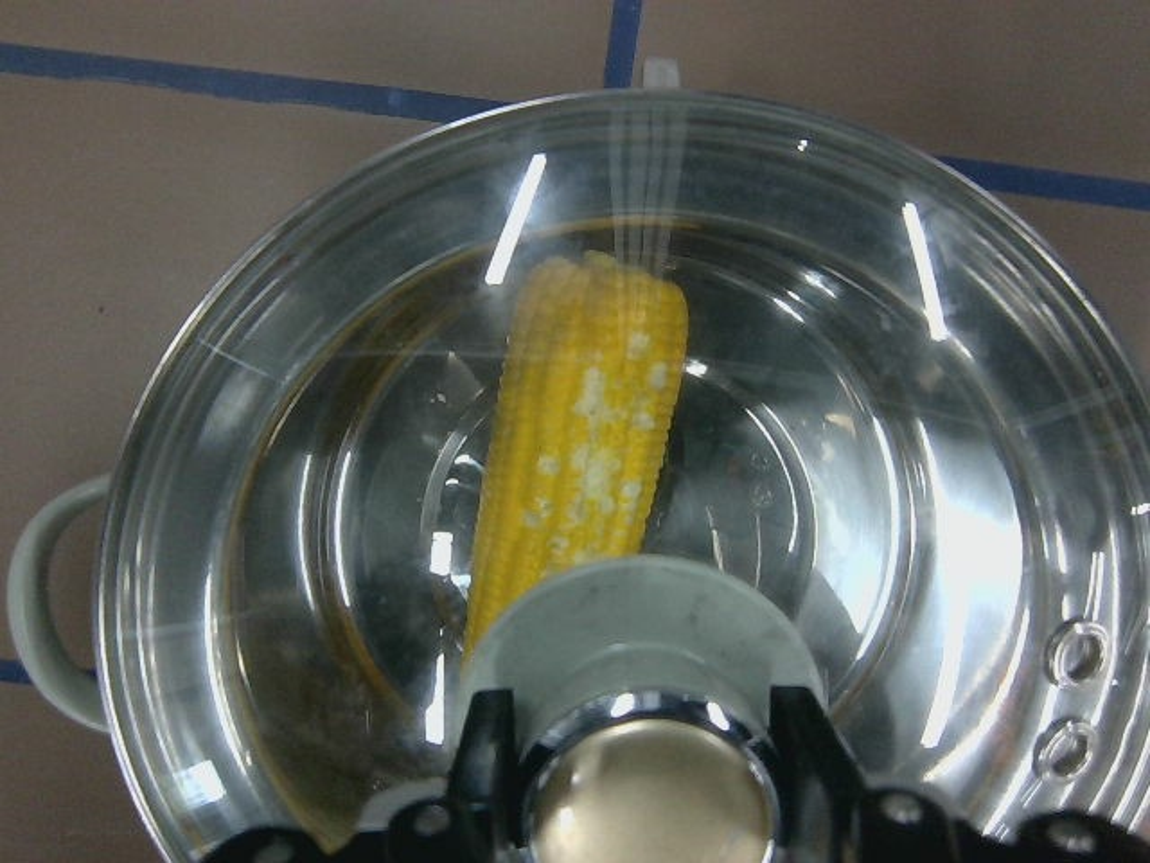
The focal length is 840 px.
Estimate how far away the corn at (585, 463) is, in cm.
24.4
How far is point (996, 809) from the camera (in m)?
0.216
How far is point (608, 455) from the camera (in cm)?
23.1
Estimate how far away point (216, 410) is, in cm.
19.4
